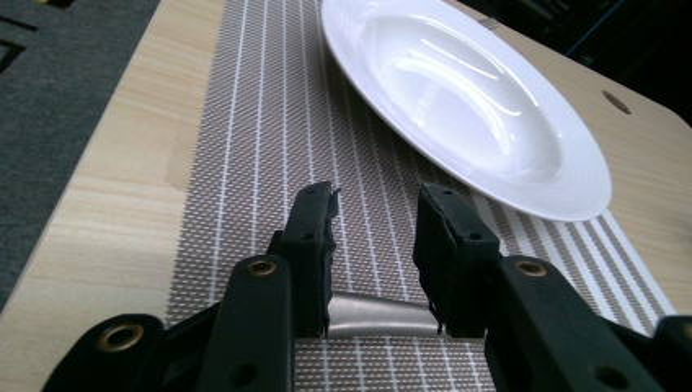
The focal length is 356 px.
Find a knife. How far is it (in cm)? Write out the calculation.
Location: (379, 316)
Endpoints: (382, 299), (383, 335)
Span in the image = sqrt((383 - 382)**2 + (335 - 299)**2) = 36 px
Physical span ~ 1.3 cm
Distance = focal length * physical span / span in the image = 356 * 1.3 / 36 = 12.9 cm
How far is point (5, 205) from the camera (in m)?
0.66
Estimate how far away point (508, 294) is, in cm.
6.4
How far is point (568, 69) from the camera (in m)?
0.49
